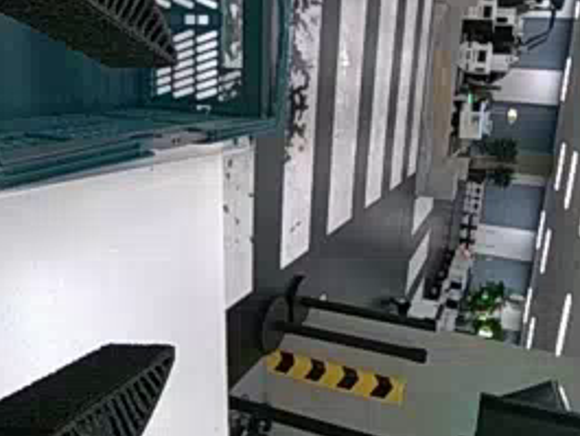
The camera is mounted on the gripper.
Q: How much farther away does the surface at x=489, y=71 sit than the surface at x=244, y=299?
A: 6.10 m.
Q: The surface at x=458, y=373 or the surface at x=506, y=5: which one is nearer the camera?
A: The surface at x=458, y=373.
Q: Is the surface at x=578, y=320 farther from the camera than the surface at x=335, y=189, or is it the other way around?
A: The surface at x=578, y=320.
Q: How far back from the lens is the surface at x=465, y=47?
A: 8.27 m.
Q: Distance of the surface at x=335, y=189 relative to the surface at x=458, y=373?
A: 1.50 m.
